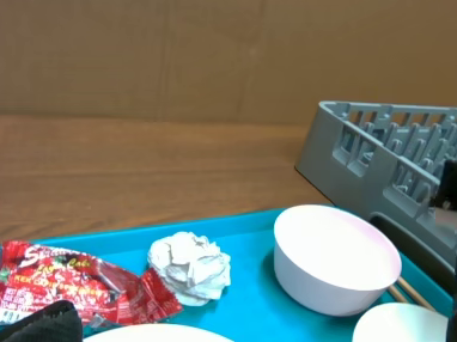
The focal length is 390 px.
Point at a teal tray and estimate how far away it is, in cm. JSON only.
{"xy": [256, 316], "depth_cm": 32.1}
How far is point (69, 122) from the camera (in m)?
0.547
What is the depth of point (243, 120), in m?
0.698
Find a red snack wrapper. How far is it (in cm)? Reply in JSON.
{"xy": [46, 274], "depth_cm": 28.0}
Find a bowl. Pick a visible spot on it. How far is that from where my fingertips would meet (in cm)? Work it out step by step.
Where the fingertips would meet: at (260, 322), depth ≈ 9.5 cm
Bowl: at (336, 256), depth ≈ 34.5 cm
Forward = object depth − fingertip depth = 34.5 − 9.5 = 25.0 cm
Right of the fingertips ≈ 6.5 cm
Down from the fingertips ≈ 2.9 cm
Distance = √(forward² + right² + down²) = √(25.0² + 6.5² + 2.9²) = 26.0 cm
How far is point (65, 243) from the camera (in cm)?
31.9
